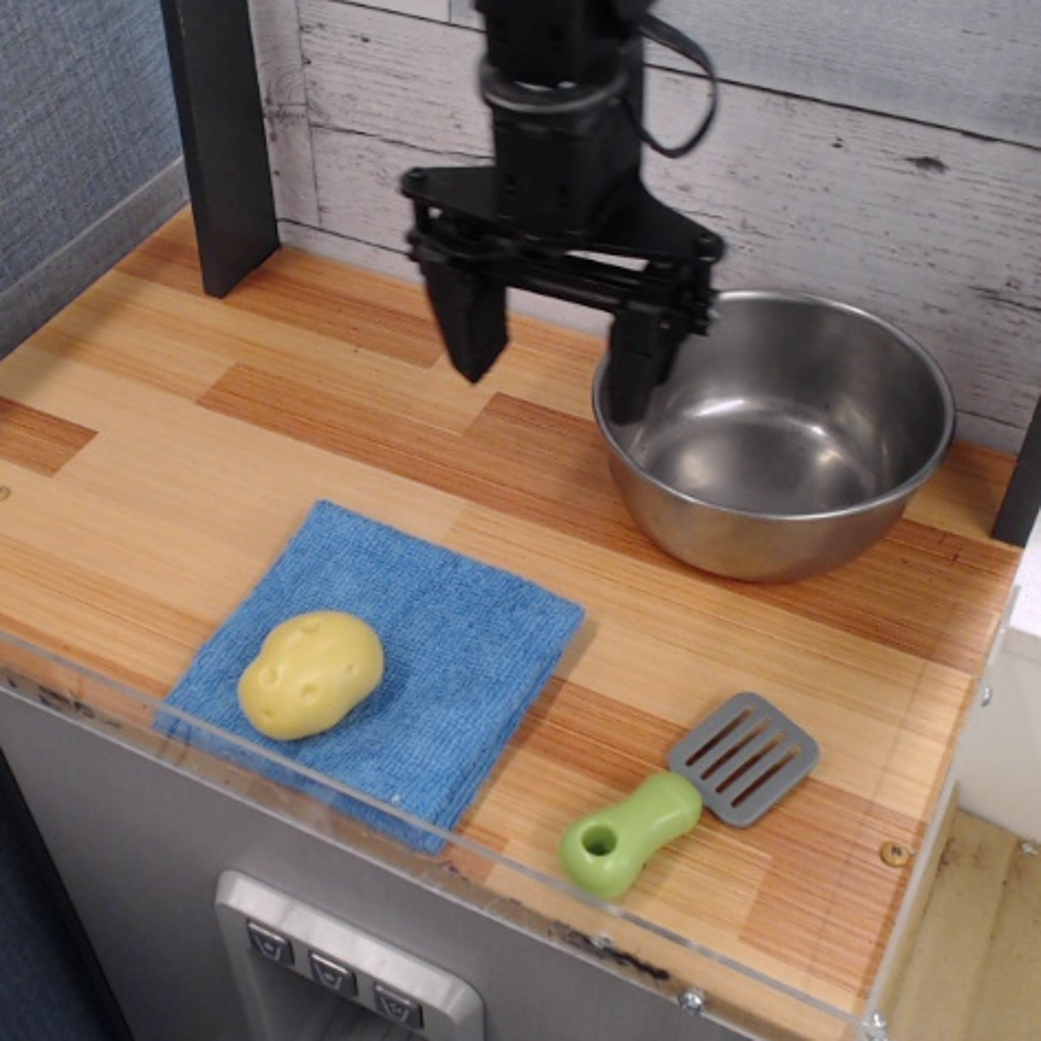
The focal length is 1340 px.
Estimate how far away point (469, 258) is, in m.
0.414
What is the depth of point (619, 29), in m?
0.340
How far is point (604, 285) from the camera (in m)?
0.397
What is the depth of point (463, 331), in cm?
42.7
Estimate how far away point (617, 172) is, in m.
0.389
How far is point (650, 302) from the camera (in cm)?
38.5
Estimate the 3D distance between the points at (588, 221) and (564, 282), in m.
0.027
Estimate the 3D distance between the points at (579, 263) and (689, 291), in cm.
3.8
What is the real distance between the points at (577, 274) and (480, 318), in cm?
4.5
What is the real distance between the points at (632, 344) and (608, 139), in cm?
5.9
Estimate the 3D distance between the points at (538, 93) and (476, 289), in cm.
8.4
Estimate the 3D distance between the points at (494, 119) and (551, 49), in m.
0.030
